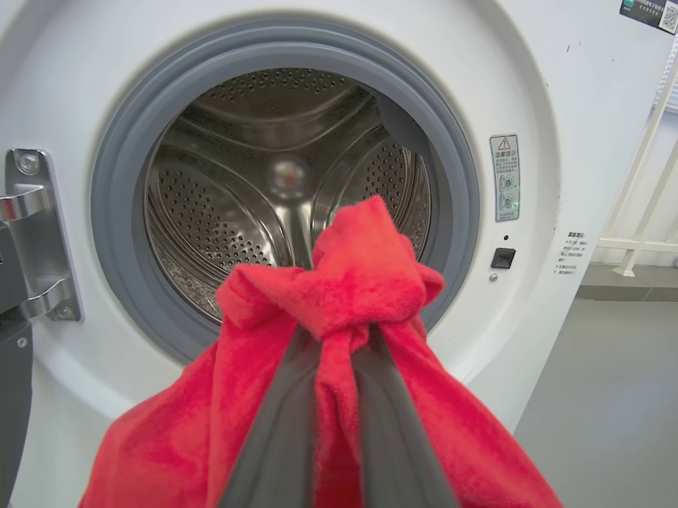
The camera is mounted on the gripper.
depth from camera for point x=120, y=194
Answer in a sentence.
Point x=120, y=194 sits 0.242 m from the camera.

Given point x=610, y=300 and point x=534, y=195, return the one farther from the camera. Answer in a sentence.
Measured from the camera, the farther of point x=610, y=300 and point x=534, y=195 is point x=610, y=300.

How much distance lies between point x=196, y=87 and point x=536, y=45, point to point? Answer in a sentence.
The actual distance between point x=196, y=87 and point x=536, y=45 is close to 0.236 m.

Depth of point x=122, y=57 from the viewer? Answer in a sentence.
Looking through the camera, point x=122, y=57 is about 0.208 m away.

Nearer to camera: point x=536, y=45, or point x=577, y=175? Answer in a sentence.
Of point x=536, y=45 and point x=577, y=175, the lower depth value goes to point x=536, y=45.

Camera-to-point x=196, y=87 range? Answer in a sentence.
Point x=196, y=87 is at a depth of 0.222 m.

